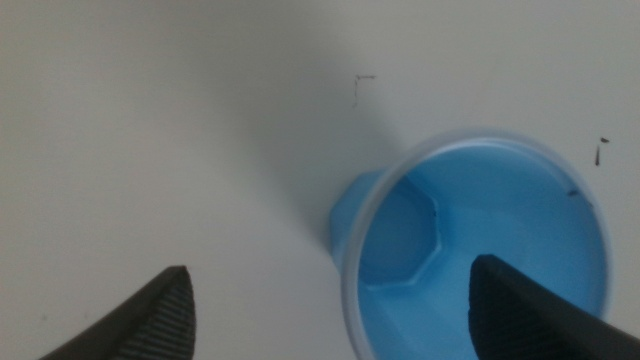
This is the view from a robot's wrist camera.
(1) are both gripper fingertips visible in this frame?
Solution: Yes, both are.
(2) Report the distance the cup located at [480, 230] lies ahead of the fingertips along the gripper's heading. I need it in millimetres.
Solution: Approx. 49 mm
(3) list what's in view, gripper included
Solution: A blue cup, two dark gripper fingers and a pale surface with a few small dark marks.
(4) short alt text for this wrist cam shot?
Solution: Gripper above a blue cup
